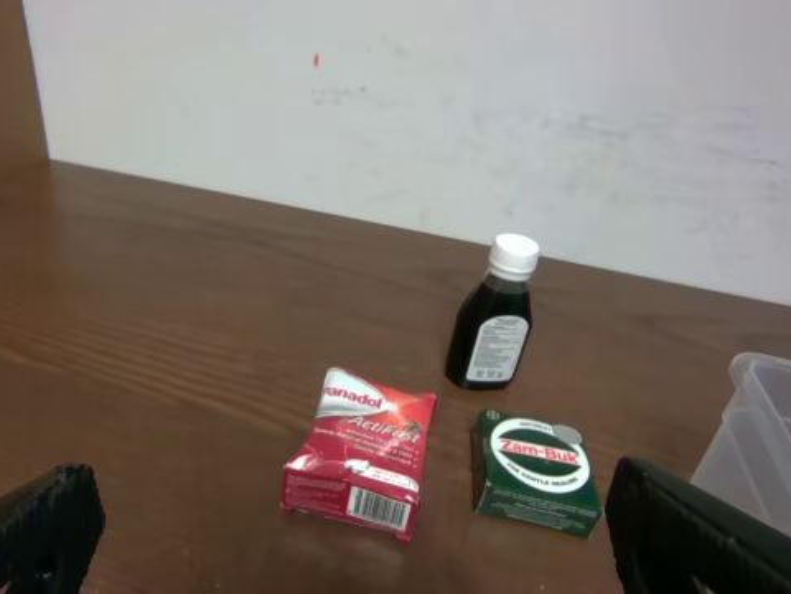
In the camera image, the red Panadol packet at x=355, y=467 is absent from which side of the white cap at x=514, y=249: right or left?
right

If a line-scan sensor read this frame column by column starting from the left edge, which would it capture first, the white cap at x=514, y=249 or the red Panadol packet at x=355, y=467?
the red Panadol packet

